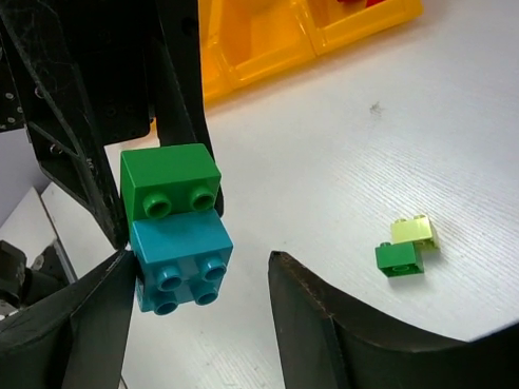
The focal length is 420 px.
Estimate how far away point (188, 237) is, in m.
0.141
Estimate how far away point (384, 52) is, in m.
0.478
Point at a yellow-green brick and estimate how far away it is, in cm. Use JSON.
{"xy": [417, 231], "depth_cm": 34.8}
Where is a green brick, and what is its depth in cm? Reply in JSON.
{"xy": [170, 180], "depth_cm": 13.9}
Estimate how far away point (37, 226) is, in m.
0.784
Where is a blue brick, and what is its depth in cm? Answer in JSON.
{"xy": [181, 250], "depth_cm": 13.6}
